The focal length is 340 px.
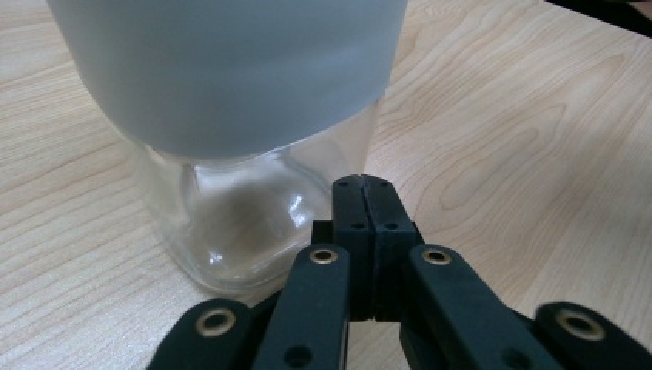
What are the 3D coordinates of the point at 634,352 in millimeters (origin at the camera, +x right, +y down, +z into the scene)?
(46, 25, 50)

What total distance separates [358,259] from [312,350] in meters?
0.03

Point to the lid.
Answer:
(231, 70)

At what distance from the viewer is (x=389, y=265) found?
8.0 cm

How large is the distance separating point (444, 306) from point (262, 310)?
0.03 meters

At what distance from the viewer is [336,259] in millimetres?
72

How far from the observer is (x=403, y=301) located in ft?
0.26

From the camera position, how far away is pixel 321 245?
7.8 centimetres

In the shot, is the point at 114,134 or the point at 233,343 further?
the point at 114,134

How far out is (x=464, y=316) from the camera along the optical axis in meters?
0.06

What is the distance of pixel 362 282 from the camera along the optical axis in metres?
0.08

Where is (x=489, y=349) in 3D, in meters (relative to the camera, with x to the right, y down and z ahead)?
(0.024, 0.024, 0.049)

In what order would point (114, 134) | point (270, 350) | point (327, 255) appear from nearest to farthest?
1. point (270, 350)
2. point (327, 255)
3. point (114, 134)

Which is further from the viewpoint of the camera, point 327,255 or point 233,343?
point 327,255

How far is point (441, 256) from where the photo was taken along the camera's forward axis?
0.07m

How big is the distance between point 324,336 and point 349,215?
4.1 centimetres

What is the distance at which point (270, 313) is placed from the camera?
6.5 centimetres
